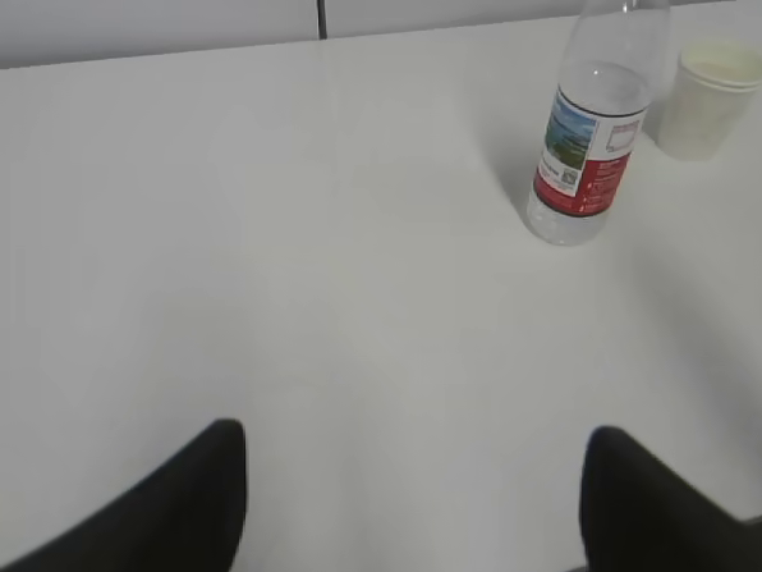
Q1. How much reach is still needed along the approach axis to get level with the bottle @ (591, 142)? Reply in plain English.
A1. In the pointing direction, the distance still to close between the jaws and the bottle @ (591, 142) is 31.5 centimetres.

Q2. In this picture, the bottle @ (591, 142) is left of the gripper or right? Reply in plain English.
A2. To line up with the bottle @ (591, 142), the gripper must shift right.

